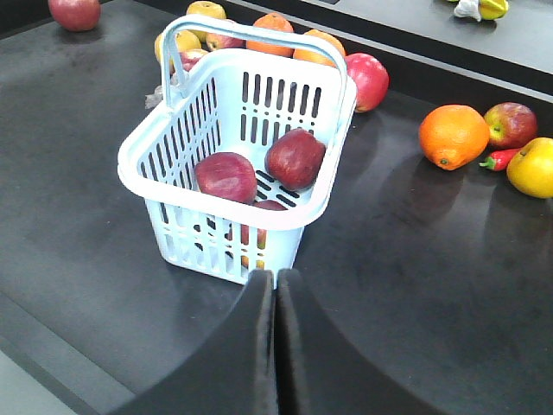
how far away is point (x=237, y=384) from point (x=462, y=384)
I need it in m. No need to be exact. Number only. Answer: 0.42
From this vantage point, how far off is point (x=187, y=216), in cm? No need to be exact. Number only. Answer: 40
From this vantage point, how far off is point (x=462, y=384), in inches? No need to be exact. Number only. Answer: 16
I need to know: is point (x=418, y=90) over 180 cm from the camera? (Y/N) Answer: N.
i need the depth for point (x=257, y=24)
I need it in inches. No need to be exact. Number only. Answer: 31
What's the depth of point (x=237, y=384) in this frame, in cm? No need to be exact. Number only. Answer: 7
